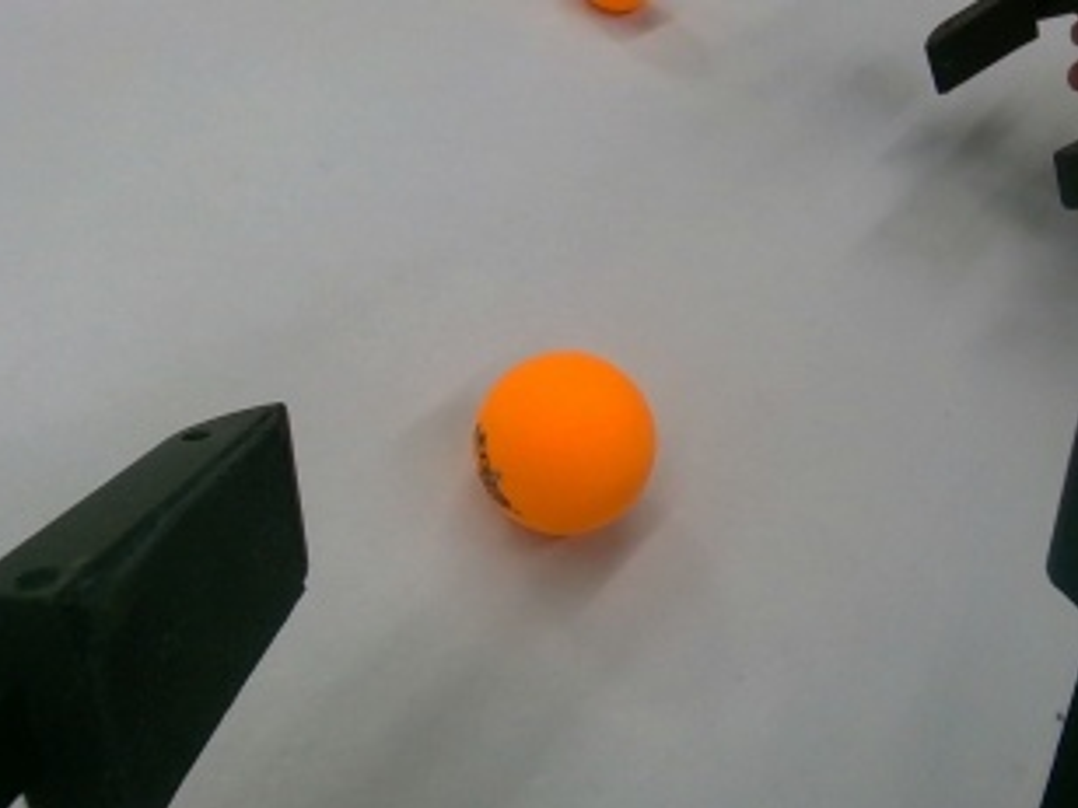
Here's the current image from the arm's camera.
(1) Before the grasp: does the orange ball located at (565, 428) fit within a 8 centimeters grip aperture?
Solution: Yes
